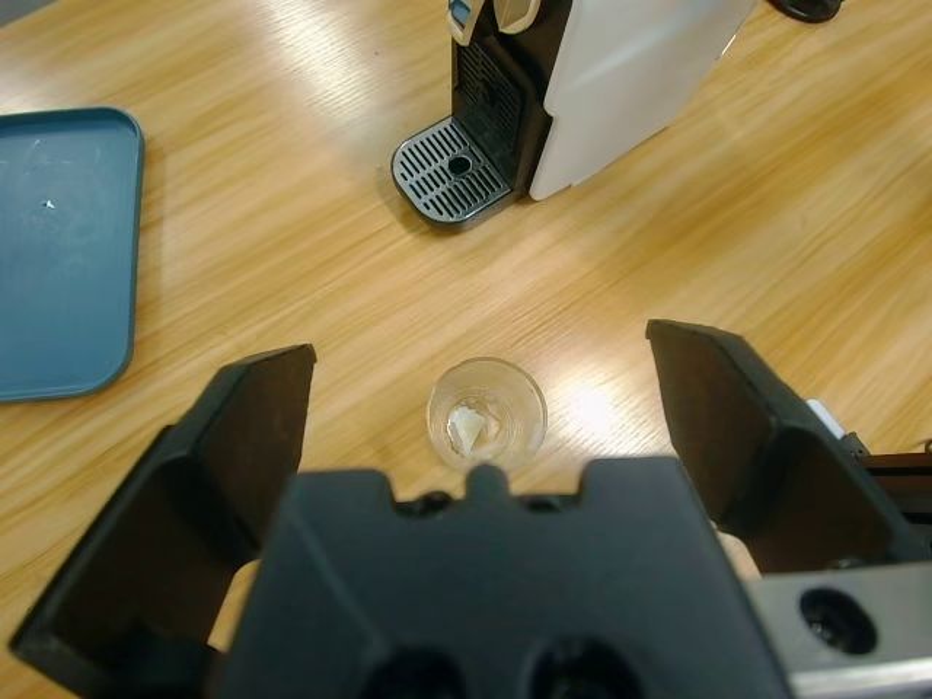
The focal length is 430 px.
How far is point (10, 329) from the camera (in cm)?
31.0
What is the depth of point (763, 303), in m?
0.386
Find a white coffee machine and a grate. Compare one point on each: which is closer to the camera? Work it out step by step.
White coffee machine: pixel (564, 83), depth ≈ 25.2 cm
Grate: pixel (444, 174), depth ≈ 35.1 cm
Depths: 25.2 < 35.1
Closer: white coffee machine
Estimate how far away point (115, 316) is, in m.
0.321
